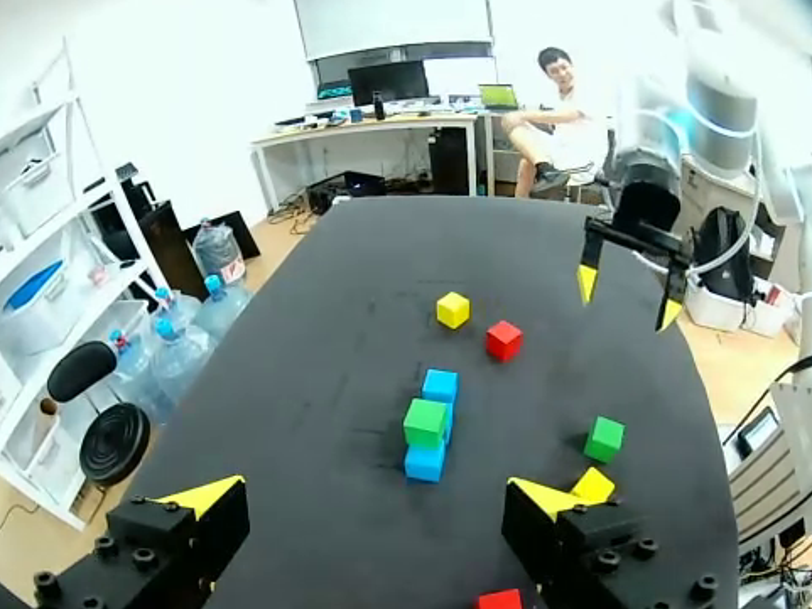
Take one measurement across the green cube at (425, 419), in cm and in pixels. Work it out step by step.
Physical size ≈ 4.1 cm
Opposite edges: (421, 448), (429, 401)
Size in pixels = √((429 − 421)² + (448 − 401)²) = 48 px
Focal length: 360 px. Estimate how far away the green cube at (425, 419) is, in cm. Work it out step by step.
Distance from the camera = focal length × physical size / size in pixels = 360 × 4.1 / 48 = 30.7 cm
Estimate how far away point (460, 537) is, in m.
0.268
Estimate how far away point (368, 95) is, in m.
2.364
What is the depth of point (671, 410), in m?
0.299
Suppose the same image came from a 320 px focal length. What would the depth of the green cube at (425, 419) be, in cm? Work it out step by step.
Distance from the camera = focal length × physical size / size in pixels = 320 × 4.1 / 48 = 27.3 cm
